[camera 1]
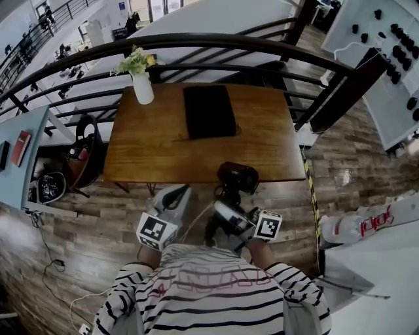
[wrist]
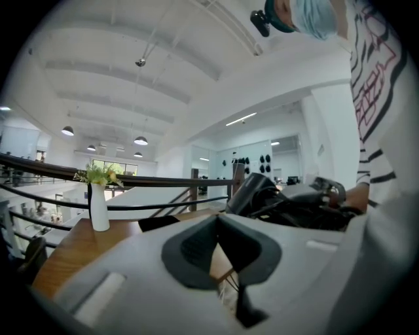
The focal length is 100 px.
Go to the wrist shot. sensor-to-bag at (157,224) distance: 0.53 metres
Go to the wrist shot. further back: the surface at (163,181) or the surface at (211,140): the surface at (211,140)
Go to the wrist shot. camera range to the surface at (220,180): 1.28 metres
